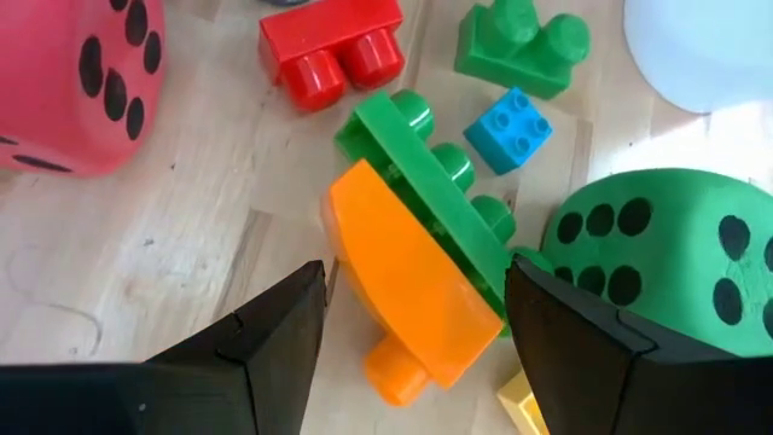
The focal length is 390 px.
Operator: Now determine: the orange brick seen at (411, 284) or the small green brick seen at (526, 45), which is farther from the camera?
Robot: The small green brick.
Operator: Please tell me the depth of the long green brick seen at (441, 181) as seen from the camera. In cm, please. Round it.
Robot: 17 centimetres.
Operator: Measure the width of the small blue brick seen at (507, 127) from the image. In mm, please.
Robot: 37 millimetres.
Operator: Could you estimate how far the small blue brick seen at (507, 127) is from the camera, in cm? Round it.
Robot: 19 centimetres.
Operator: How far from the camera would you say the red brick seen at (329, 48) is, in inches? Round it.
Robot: 7 inches.
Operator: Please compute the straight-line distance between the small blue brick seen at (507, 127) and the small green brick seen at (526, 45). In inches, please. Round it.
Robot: 2 inches.
